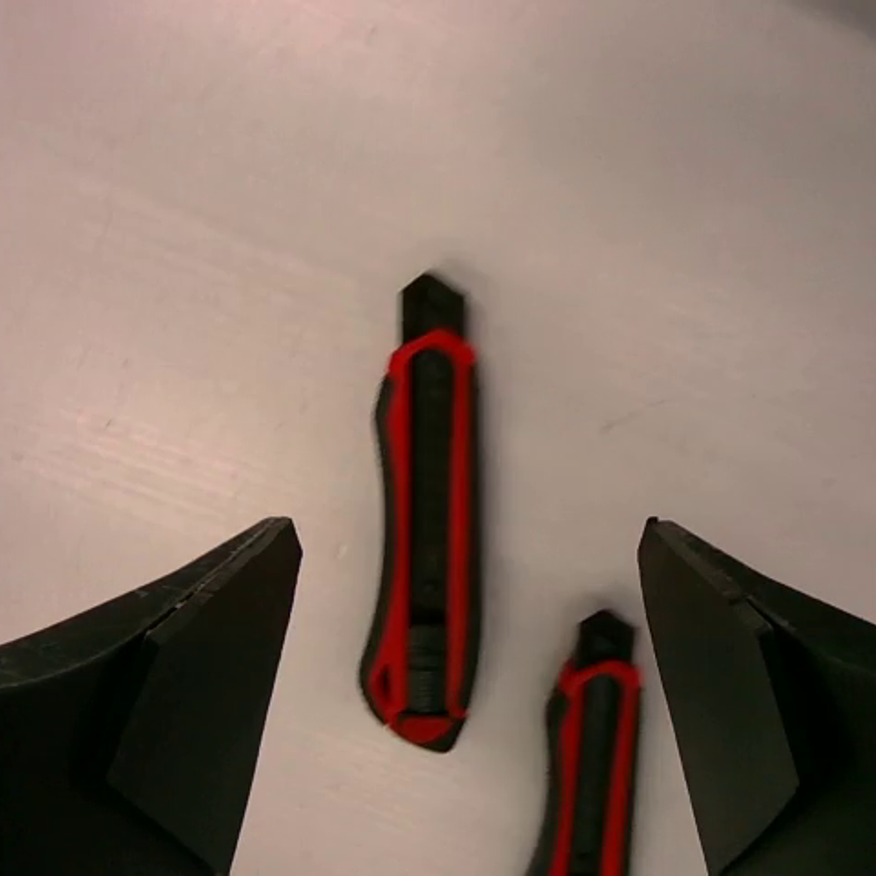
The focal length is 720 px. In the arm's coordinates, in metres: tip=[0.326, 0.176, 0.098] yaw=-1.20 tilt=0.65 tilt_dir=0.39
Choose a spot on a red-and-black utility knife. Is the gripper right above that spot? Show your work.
Red-and-black utility knife: pixel (420, 657)
Spot straight below the gripper: (472, 451)
Error right in the picture ≈ -0.017 m
Error up in the picture ≈ -0.069 m
Picture right, in the arm's axes = (cos(yaw), sin(yaw)) = (cos(-1.20), sin(-1.20)) = (0.362, -0.932)
Picture up, in the arm's axes = (-sin(yaw), cos(yaw)) = (0.932, 0.362)
Move = error right * picture right + error up * picture up = -0.017 * (0.362, -0.932) + (-0.069) * (0.932, 0.362) = (-0.070, -0.009) m
New position = tip + move = (0.326, 0.176) + (-0.070, -0.009) = (0.256, 0.167) m
Length of the move = sqrt((-0.070)^2 + (-0.009)^2) = 0.071 m
Lined up (within 0.02 m)? 0.071 >= 0.02, so no
